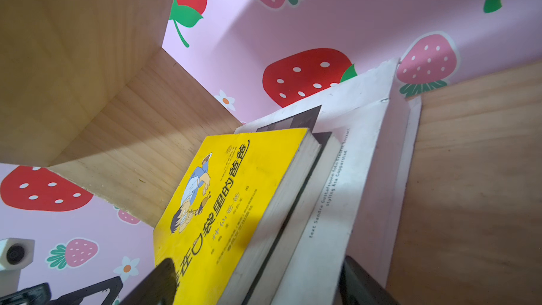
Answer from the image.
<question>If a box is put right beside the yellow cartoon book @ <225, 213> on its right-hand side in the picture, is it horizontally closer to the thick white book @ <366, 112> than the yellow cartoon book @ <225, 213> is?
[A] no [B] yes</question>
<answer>[B]</answer>
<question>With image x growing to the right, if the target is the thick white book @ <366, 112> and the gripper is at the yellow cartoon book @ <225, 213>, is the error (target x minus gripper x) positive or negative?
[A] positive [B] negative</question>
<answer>[A]</answer>
